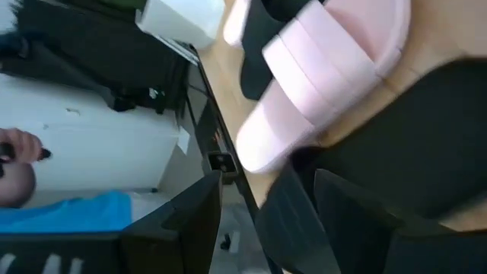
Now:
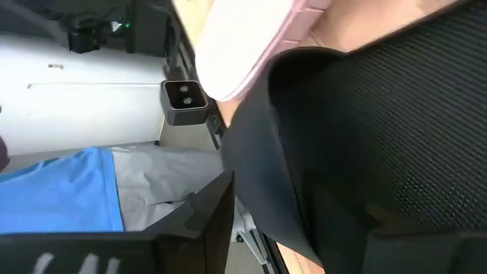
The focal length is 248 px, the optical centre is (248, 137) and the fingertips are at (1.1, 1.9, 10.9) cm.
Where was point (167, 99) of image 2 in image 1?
[208, 165]
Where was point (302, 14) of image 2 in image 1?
[312, 131]
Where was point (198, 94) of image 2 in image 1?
[231, 163]
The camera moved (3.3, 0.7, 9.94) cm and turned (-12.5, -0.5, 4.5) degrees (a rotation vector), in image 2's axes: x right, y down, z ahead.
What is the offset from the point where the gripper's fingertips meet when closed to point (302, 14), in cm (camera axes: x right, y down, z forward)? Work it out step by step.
In image 1: (312, 131)
Lens distortion: small
With the camera's turn undone = (312, 131) rotated by (12.5, 0.5, -4.5) degrees = (314, 70)
Shift in y = 70 - 14 = 56 px
Pixels from centre = 70 - 137 = -67 px
Depth = (focal length * move down - pixels from centre * move ahead) / shift = (248 * 0.7 - (-67) * 9.94) / 56 = (173.6 - (-665.98)) / 56 = 839.58 / 56 = 15.0 cm
Right of the camera = (x - centre x) * depth / focal length = (302 - 248) * 15.0 / 248 = 3.3 cm
Down from the camera = (y - centre y) * depth / focal length = (14 - 137) * 15.0 / 248 = -7.4 cm
From the fingertips = (right, down, depth) - fingertips = (3.3, -7.4, 15.0) - (1.1, 1.9, 10.9) = (2.2, -9.3, 4.1) cm
Between the fingers? no
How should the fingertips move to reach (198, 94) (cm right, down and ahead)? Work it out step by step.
In image 1: (231, 163)
Lens distortion: small
With the camera's turn undone = (231, 163) rotated by (12.5, 0.5, -4.5) degrees = (233, 110)
Shift in x = 233 - 198 = 35 px
Pixels from centre = 233 - 248 = -15 px
Depth = (focal length * move right - pixels from centre * move ahead) / shift = (248 * 3.3 - (-15) * 9.94) / 35 = (818.4 - (-149.1)) / 35 = 967.5 / 35 = 27.6 cm
Right of the camera = (x - centre x) * depth / focal length = (198 - 248) * 27.6 / 248 = -5.6 cm
Down from the camera = (y - centre y) * depth / focal length = (94 - 137) * 27.6 / 248 = -4.8 cm
From the fingertips = (right, down, depth) - fingertips = (-5.6, -4.8, 27.6) - (1.1, 1.9, 10.9) = (-6.7, -6.7, 16.7) cm
Between the fingers? no
